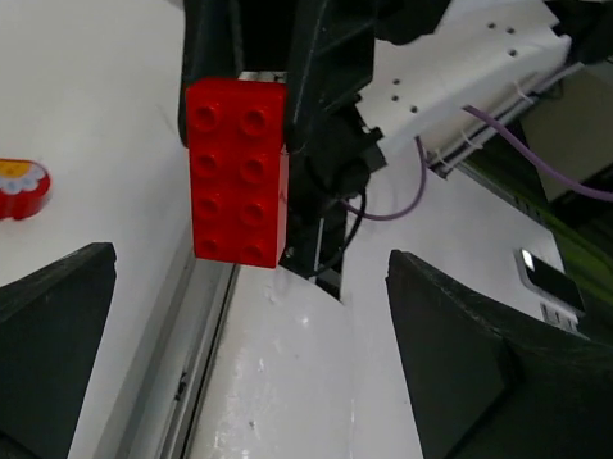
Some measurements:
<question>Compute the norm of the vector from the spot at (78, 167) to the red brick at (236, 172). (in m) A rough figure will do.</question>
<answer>A string stretched from the spot at (78, 167) to the red brick at (236, 172) would measure 0.36 m.</answer>
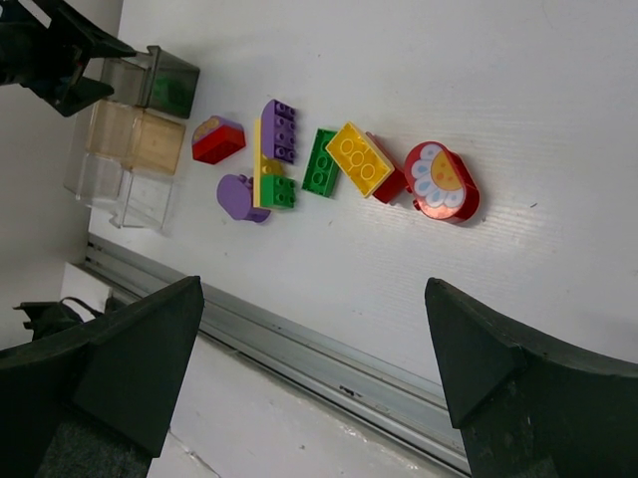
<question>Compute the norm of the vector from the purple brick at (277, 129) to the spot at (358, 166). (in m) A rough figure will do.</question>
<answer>A string stretched from the purple brick at (277, 129) to the spot at (358, 166) would measure 0.12 m.</answer>
